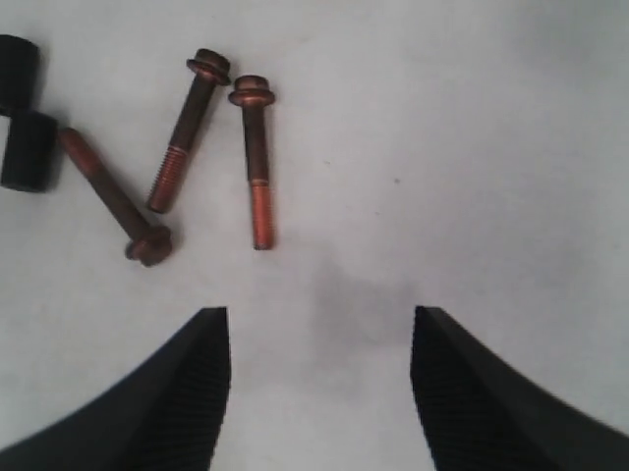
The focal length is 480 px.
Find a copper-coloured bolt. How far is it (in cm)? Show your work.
Position in the image: (210, 68)
Endpoints: (169, 209), (214, 52)
Size in pixels = sqrt((214 - 169)**2 + (209 - 52)**2) = 163 px
True size ~ 7.1 cm
Distance from the camera = focal length * true size / size in pixels = 480 * 7.1 / 163 = 20.9 cm
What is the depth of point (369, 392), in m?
0.196
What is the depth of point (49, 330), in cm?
20.7
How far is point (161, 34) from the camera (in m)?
0.225
